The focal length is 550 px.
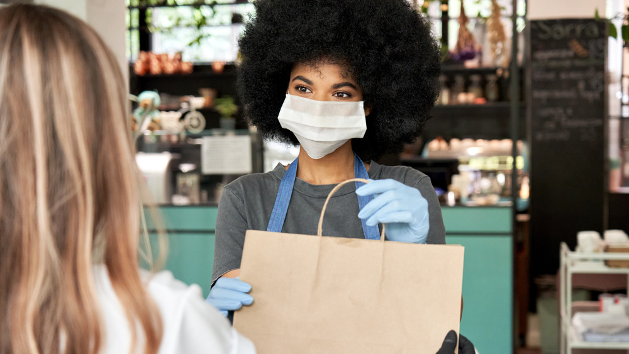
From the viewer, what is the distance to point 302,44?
1339mm

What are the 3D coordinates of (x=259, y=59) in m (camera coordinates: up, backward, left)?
(0.32, -1.51, 0.15)

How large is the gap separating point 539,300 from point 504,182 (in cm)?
114

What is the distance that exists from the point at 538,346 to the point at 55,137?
12.6 ft

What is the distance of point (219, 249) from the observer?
1.23 meters

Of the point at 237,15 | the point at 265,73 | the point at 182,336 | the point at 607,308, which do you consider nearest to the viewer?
the point at 182,336

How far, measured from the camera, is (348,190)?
4.32 ft

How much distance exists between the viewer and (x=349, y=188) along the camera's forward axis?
1.32 metres

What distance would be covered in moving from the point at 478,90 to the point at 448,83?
0.94ft

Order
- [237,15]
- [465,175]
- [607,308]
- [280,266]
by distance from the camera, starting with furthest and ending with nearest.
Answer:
[237,15], [465,175], [607,308], [280,266]

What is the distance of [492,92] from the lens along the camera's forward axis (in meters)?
4.60

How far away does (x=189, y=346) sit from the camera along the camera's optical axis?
0.64m

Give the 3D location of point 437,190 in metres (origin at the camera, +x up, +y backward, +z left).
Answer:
(-0.09, -3.78, -0.84)

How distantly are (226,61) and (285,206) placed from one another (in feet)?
12.6

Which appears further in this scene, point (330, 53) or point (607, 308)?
point (607, 308)

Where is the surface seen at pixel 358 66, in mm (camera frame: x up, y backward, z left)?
(272, -1354, -107)

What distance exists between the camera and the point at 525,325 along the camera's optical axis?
12.8 feet

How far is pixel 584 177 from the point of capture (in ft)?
14.7

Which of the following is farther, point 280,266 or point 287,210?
point 287,210

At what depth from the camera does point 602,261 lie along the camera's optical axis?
280cm

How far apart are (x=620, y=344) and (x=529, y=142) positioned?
225 centimetres

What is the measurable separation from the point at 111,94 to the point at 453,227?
8.37 feet

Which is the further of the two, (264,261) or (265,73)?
(265,73)
